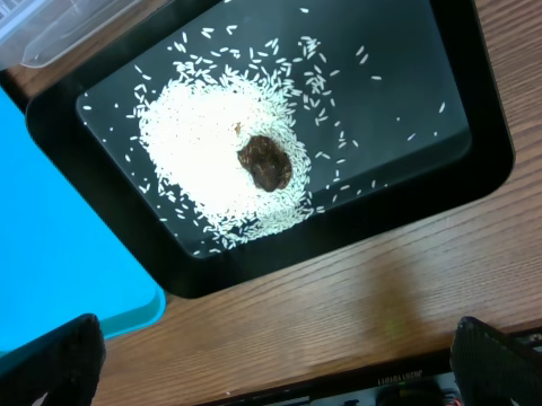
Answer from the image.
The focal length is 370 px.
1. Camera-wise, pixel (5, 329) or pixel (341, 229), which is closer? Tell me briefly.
Pixel (341, 229) is nearer.
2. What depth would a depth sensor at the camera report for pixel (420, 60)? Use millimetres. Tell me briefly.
226 mm, roughly.
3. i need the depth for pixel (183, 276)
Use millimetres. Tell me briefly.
Roughly 315 mm from the viewpoint.
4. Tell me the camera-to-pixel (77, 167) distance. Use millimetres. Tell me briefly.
It's 268 mm away.
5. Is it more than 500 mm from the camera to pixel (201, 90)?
No.
